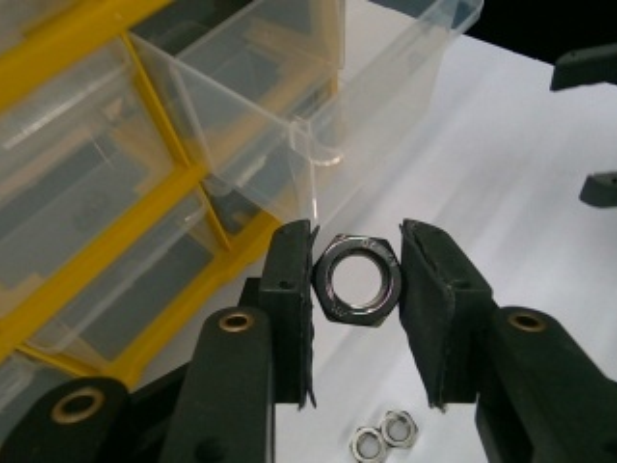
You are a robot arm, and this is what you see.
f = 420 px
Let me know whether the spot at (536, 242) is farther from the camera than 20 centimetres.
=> Yes
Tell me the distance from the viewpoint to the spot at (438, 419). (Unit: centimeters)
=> 26.5
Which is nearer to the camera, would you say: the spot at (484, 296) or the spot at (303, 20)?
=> spot at (484, 296)
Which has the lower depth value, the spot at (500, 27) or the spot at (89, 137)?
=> spot at (89, 137)
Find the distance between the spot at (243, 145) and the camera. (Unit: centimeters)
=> 17.2
